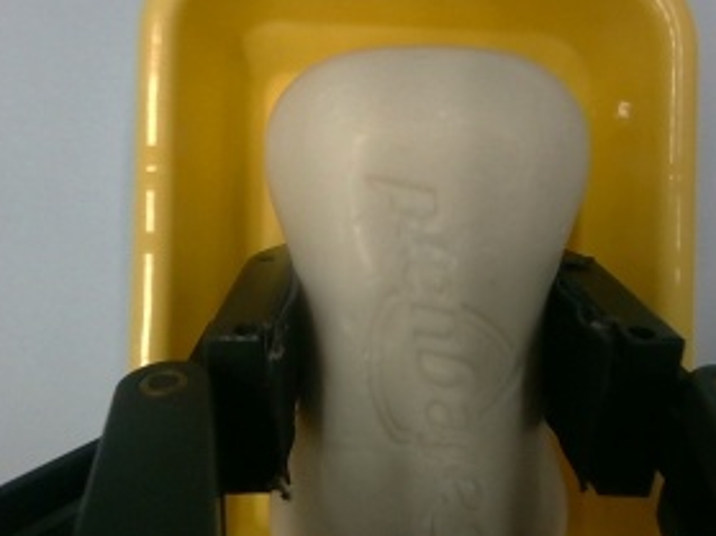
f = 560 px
Operator: Looking at this photo, what's the depth of the surface at (581, 383)?
Robot: 7.3cm.
Operator: Camera distance of the surface at (152, 411)?
Robot: 6.1cm.
Operator: I'm trying to tell which is farther from the camera, the surface at (19, 342) or the white soap at pixel (432, 303).
Robot: The surface at (19, 342).
Operator: How far is the surface at (332, 234) from where the picture was taken?
Robot: 7.2cm.
Operator: What's the camera depth reading for the surface at (119, 142)?
Robot: 12.6cm.
Operator: the depth at the surface at (316, 37)?
Robot: 10.9cm.
Operator: How far does the surface at (281, 485) lie from the point of view of this shot?
Robot: 7.5cm.
